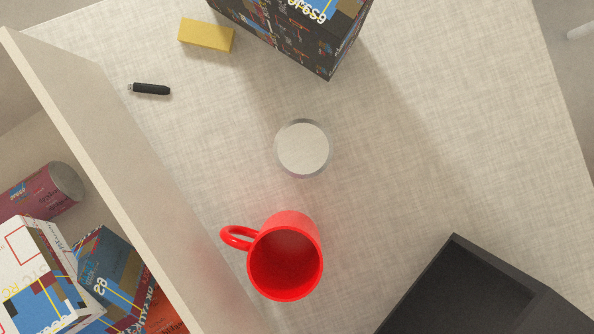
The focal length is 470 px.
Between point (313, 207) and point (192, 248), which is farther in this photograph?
point (313, 207)

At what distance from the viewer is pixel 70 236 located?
1.813 ft

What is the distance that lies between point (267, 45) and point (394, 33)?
5.71 inches

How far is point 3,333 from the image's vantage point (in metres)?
0.355

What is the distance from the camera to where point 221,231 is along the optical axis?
0.476 meters

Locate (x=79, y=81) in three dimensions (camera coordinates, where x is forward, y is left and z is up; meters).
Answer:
(0.460, 0.210, 0.083)

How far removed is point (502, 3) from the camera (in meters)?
0.534

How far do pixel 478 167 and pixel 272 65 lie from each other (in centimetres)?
26.4

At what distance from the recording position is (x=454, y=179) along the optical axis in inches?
21.38

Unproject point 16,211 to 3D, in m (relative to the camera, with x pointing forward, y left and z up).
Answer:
(0.499, 0.294, -0.046)

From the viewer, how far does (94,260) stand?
0.425 meters

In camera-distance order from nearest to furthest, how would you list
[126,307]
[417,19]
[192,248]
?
[126,307] → [192,248] → [417,19]

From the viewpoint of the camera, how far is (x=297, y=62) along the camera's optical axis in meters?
0.542

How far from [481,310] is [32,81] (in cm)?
50.6

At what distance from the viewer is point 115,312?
1.386 feet

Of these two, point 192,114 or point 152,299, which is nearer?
point 152,299

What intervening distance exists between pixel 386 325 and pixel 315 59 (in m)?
0.308
